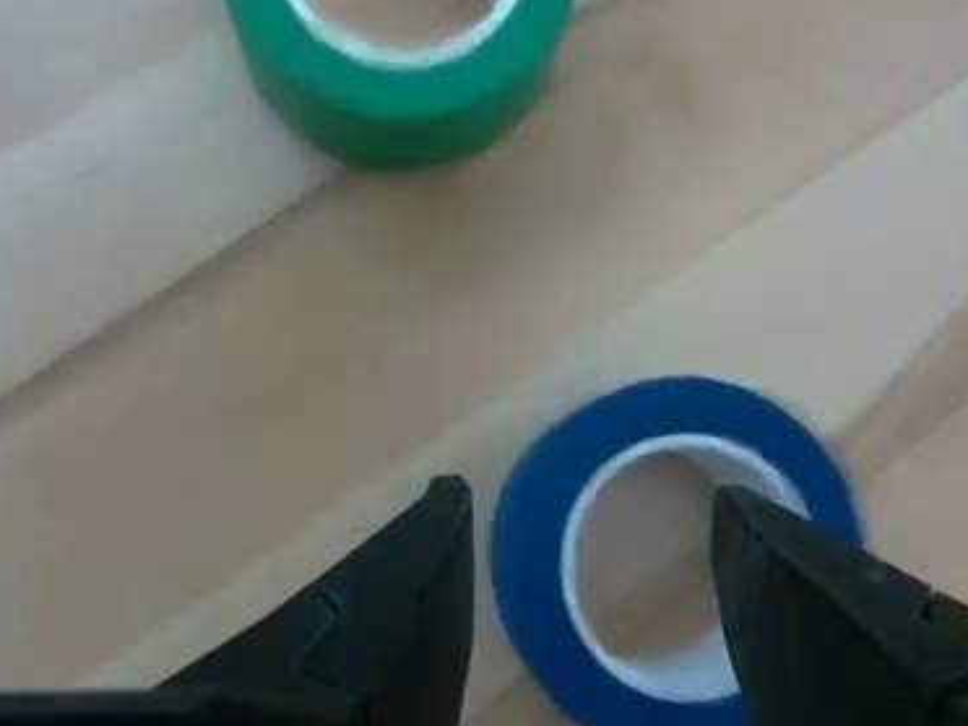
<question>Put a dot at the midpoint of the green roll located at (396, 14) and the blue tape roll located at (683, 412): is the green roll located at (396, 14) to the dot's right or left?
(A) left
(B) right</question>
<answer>A</answer>
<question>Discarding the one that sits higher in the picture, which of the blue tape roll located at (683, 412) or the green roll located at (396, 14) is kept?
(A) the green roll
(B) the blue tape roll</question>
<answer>B</answer>
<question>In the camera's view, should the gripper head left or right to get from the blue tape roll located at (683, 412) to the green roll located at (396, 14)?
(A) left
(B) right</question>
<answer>A</answer>
